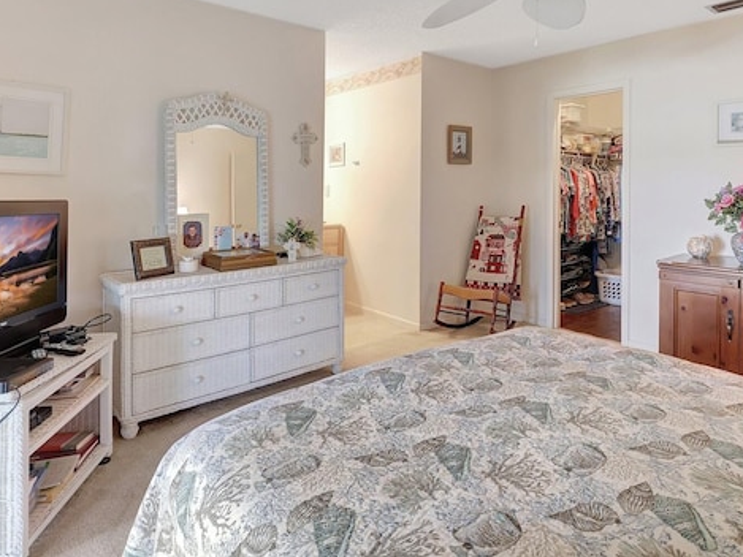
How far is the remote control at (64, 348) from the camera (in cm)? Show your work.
Edge pixels: (42, 345), (86, 350)
Real size parallel to the image plane ≈ 18.7 cm
Apparent size = sqrt((86 - 42)^2 + (350 - 345)^2) = 44 px
Focal length ≈ 500 px
Distance = focal length * real size / apparent size = 500 * 18.7 / 44 = 212.5 cm
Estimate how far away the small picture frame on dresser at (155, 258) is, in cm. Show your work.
Edge pixels: (132, 261), (173, 254)
Real size parallel to the image plane ≈ 22.1 cm
Apparent size = sqrt((173 - 132)^2 + (261 - 254)^2) = 42 px
Distance = focal length * real size / apparent size = 500 * 22.1 / 42 = 263.1 cm
